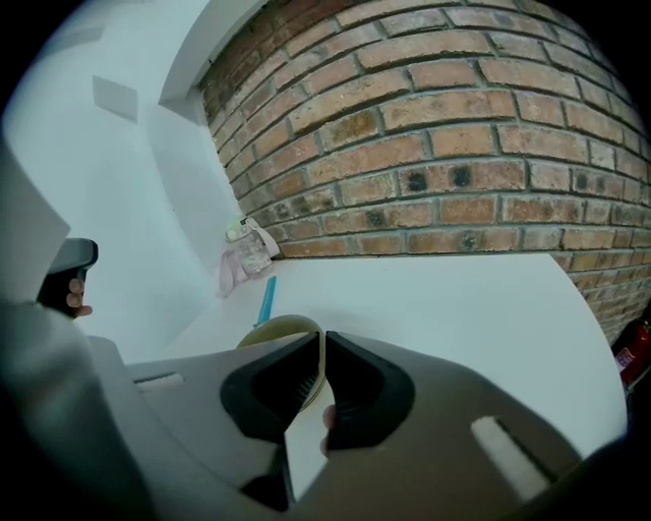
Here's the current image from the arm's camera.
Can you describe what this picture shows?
A wide-angle view from a gripper with black jaws reaching over a round, yellowish container on a white table, with a blue-handled item, a clear bottle-like object and a brick wall beyond.
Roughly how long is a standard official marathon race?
About 42 kilometres (26 miles)
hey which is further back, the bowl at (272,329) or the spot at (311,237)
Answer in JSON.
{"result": "spot at (311,237)"}
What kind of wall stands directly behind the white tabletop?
A brick wall
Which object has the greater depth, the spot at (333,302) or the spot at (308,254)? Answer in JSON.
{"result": "spot at (308,254)"}
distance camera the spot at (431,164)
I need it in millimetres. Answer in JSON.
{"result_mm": 201}
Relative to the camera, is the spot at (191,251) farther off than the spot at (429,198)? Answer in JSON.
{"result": true}
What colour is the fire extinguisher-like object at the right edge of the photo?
Red
